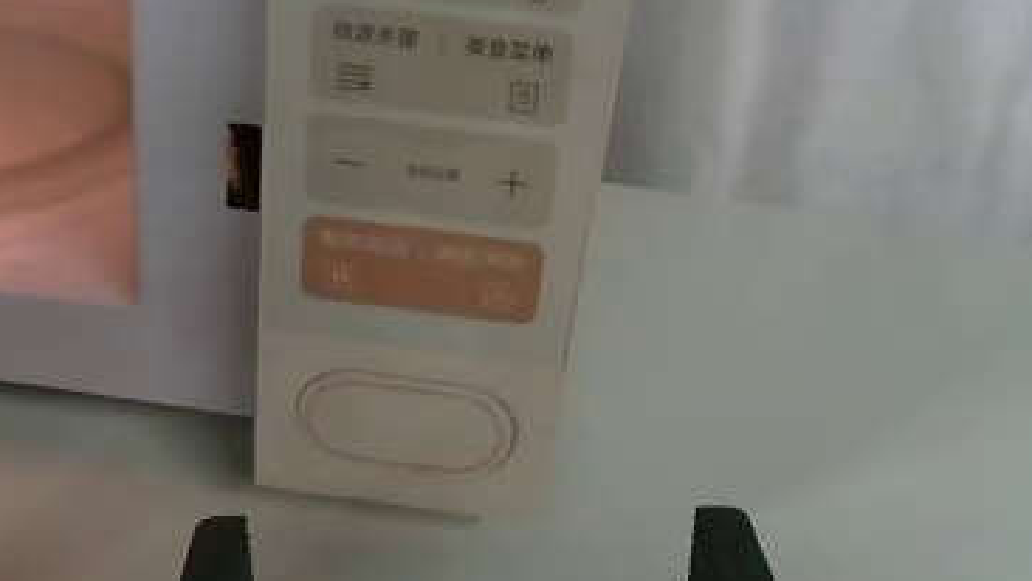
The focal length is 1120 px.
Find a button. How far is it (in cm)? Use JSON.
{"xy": [401, 421], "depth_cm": 29.2}
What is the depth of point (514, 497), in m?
0.299
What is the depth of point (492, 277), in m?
0.271
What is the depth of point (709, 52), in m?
0.599
